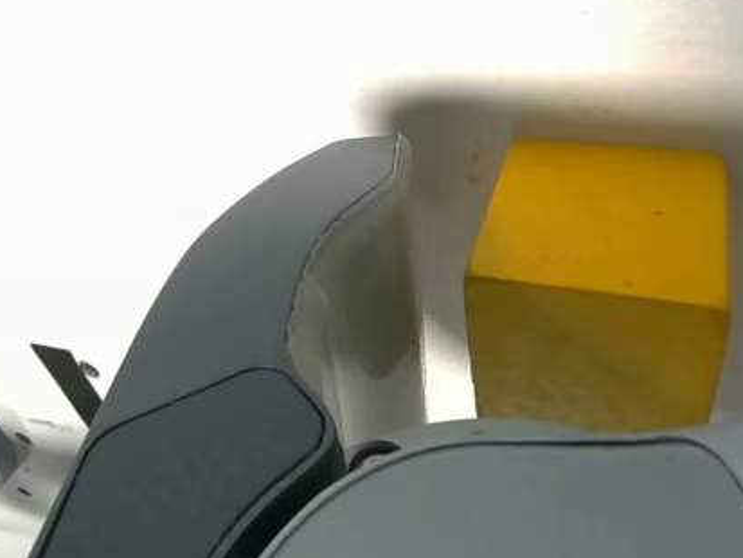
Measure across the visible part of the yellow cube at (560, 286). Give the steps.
True span ≈ 3.9 cm
Endpoints: (466, 286), (727, 286)
Span in pixels = 727 − 466 = 261 px
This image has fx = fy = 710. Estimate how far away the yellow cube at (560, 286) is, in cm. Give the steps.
Distance = focal length × true span ÷ span in pixels = 710 × 3.9 ÷ 261 = 10.6 cm
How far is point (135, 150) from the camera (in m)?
0.179
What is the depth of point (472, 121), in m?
0.142
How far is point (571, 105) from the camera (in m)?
0.133
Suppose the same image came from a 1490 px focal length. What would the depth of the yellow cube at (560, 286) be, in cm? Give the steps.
Distance = focal length × true span ÷ span in pixels = 1490 × 3.9 ÷ 261 = 22.3 cm
